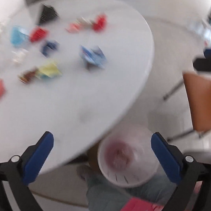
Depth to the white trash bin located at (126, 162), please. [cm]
55.6 centimeters
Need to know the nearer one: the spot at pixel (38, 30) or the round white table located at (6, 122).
the round white table located at (6, 122)
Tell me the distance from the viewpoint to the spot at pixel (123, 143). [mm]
587 millimeters
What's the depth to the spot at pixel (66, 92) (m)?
0.283 meters
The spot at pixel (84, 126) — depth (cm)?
24.7 centimeters
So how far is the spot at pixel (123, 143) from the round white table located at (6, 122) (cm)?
51.8 centimeters
